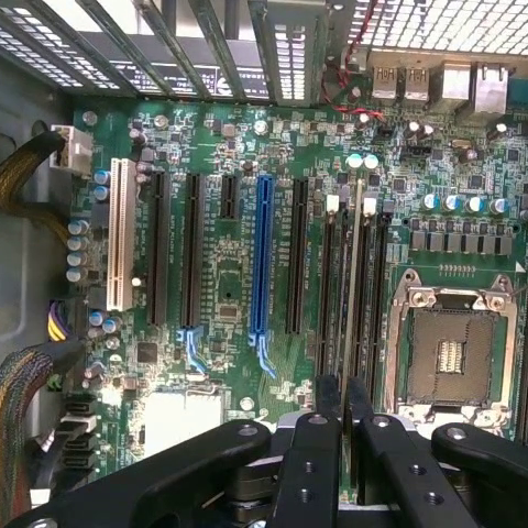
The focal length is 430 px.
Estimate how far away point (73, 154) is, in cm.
22.9
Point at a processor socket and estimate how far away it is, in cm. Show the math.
Pixel: (449, 352)
Edge pixels: (388, 340), (513, 350)
Apparent span = sqrt((513 - 388)^2 + (350 - 340)^2) = 125 px
Real span ≈ 7.7 cm
Distance from the camera = focal length * real span / apparent span = 430 * 7.7 / 125 = 26.5 cm
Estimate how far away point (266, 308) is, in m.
0.25
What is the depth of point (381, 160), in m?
0.25
